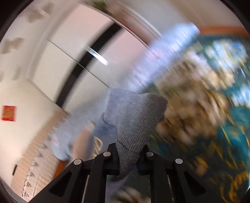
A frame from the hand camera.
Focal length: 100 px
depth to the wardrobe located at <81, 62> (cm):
143
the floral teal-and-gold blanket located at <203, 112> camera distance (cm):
17
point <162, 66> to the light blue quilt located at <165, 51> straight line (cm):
10
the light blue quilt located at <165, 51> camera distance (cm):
44
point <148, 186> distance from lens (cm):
16
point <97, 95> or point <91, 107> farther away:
point <97, 95>
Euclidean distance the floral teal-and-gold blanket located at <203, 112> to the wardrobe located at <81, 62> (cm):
181
